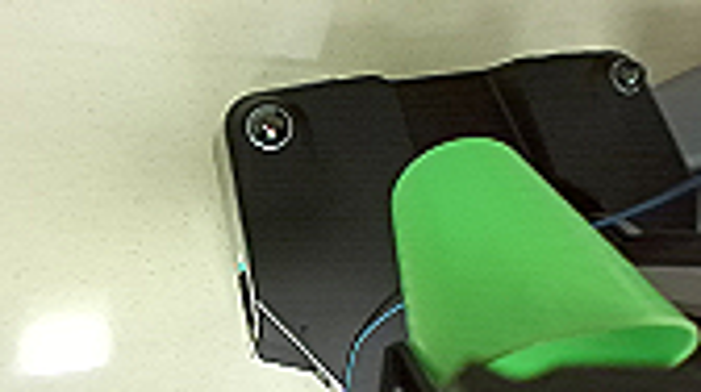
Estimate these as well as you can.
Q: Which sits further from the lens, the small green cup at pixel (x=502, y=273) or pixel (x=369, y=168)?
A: pixel (x=369, y=168)
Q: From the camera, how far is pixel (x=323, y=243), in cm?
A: approximately 42.9 centimetres
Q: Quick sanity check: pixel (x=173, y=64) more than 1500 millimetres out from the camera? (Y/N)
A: N
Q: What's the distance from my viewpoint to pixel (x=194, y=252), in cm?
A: approximately 68.7 centimetres
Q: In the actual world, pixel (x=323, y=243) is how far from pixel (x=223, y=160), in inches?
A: approximately 6.5 inches
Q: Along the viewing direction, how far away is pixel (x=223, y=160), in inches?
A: approximately 18.4 inches
